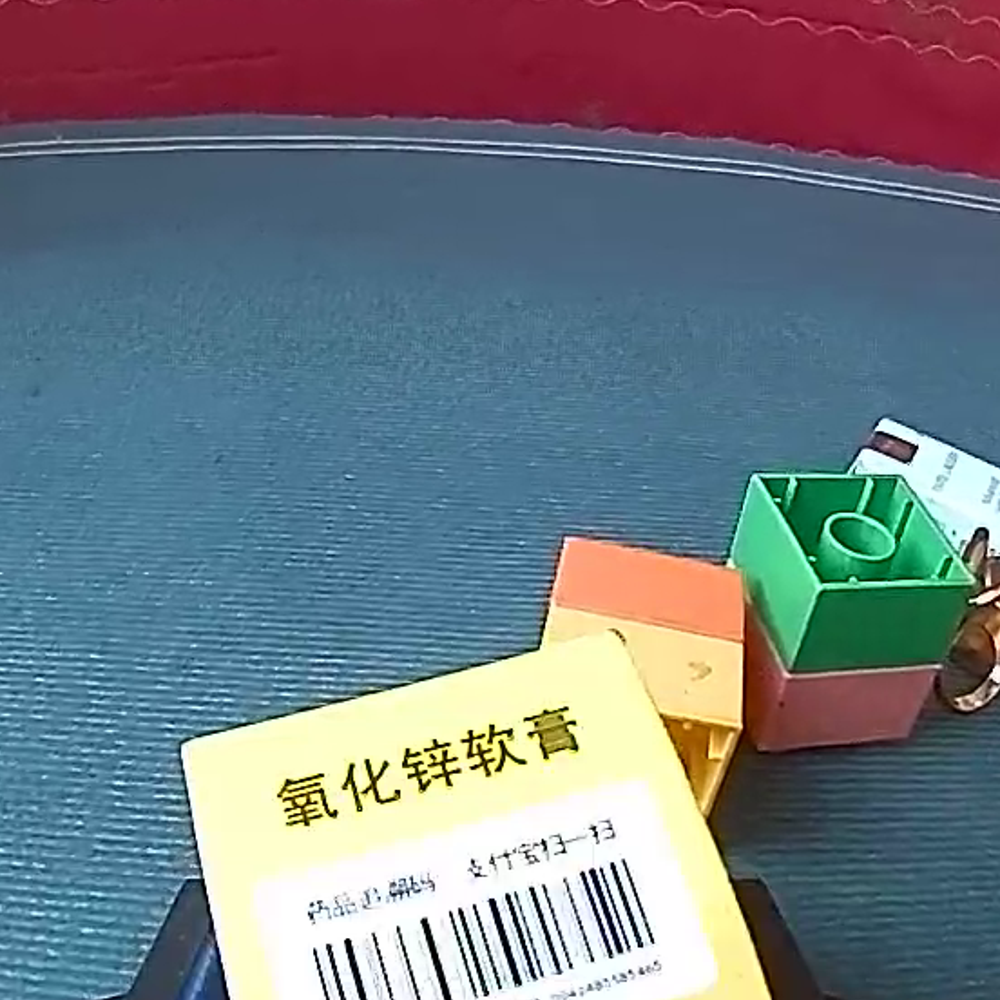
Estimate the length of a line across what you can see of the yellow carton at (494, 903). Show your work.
Real span ≈ 4.3 cm
Endpoints: (226, 978), (714, 842)
Apparent span = √((714 - 226)² + (978 - 842)²) = 507 px
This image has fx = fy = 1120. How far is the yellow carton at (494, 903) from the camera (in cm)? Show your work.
Distance from the camera = focal length × real span / apparent span = 1120 × 4.3 / 507 = 9.5 cm
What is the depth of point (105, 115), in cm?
51.4
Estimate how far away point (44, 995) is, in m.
0.146
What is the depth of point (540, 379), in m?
0.291
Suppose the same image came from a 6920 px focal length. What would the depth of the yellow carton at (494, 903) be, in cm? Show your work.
Distance from the camera = focal length × real span / apparent span = 6920 × 4.3 / 507 = 58.7 cm
